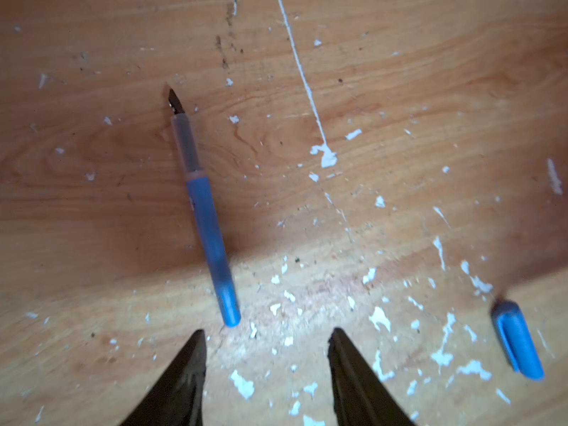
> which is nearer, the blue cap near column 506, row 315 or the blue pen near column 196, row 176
blue pen
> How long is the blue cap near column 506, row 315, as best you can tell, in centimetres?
5.9
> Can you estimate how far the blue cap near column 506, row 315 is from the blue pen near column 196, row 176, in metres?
0.226
